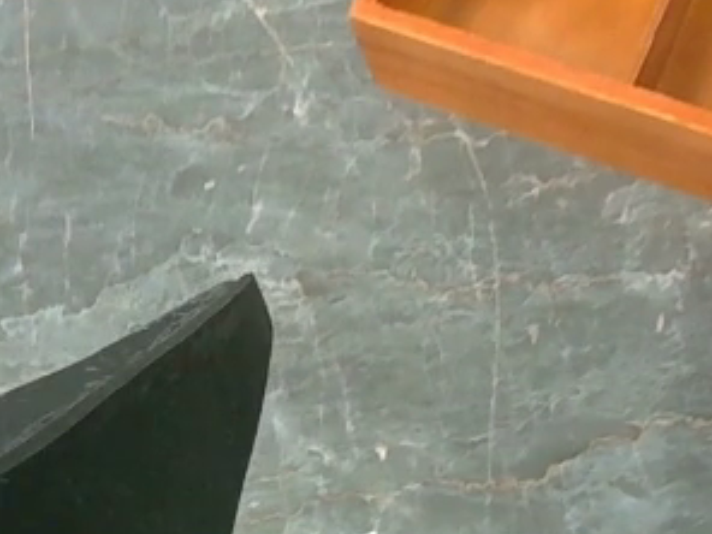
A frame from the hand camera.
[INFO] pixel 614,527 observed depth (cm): 29.8
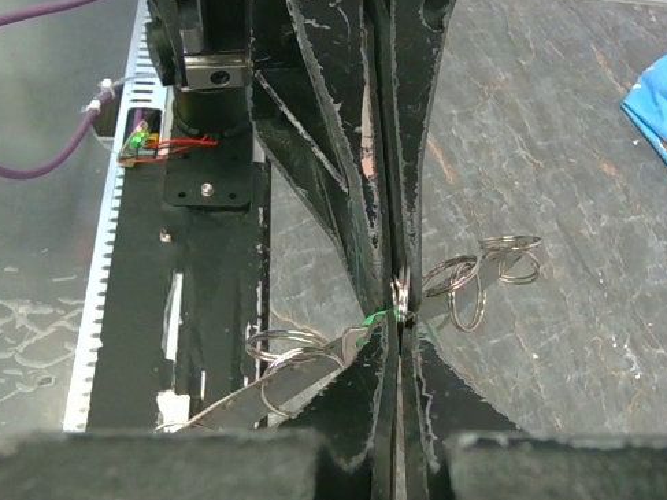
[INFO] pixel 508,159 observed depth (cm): 56.5
